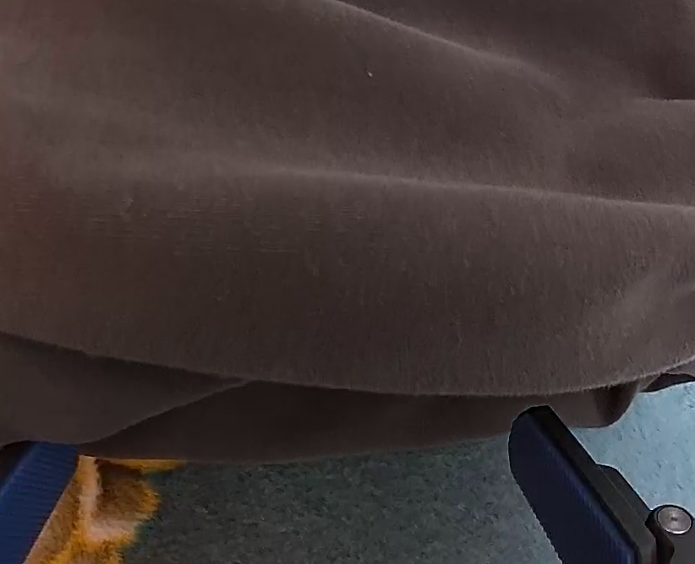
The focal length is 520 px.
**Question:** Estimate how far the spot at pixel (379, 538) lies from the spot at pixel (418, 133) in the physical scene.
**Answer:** 10.9 centimetres.

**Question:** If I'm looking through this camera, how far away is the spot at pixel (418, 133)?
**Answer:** 8.2 centimetres.

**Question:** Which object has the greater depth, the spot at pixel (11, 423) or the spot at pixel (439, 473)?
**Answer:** The spot at pixel (439, 473).

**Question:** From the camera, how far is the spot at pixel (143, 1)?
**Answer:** 7.4 centimetres.

